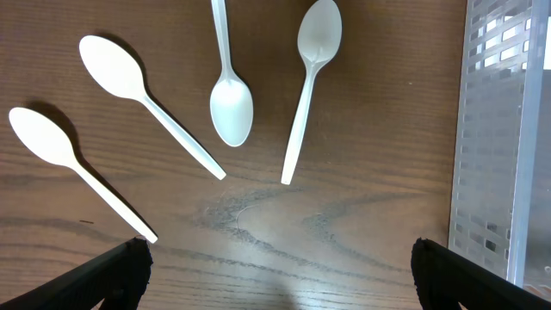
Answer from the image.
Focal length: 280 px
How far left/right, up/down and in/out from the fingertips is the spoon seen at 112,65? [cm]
14.6 to the left, 3.5 up and 18.3 forward

